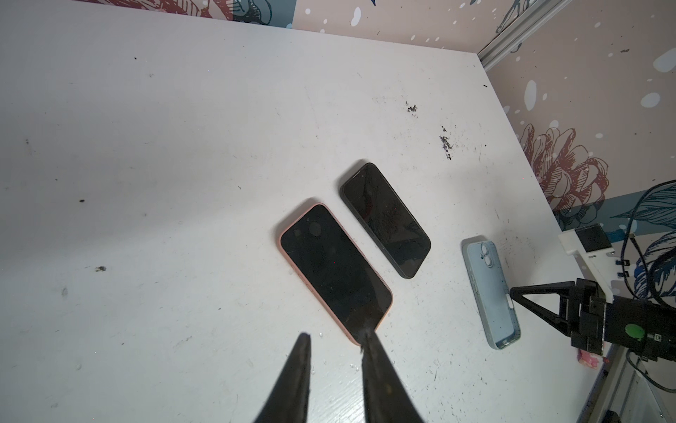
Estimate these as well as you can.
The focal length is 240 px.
To get the light blue case at (480, 253) out of the picture by the longest sideways route, do I slide it left or right? left
If the gripper was sweeping leftward in the camera view to line up with the black phone at (369, 196) and stopped now, which describes its error, overshot or stopped short? overshot
Would the light blue case at (480, 253) have to move leftward in the picture to reach its centre? yes
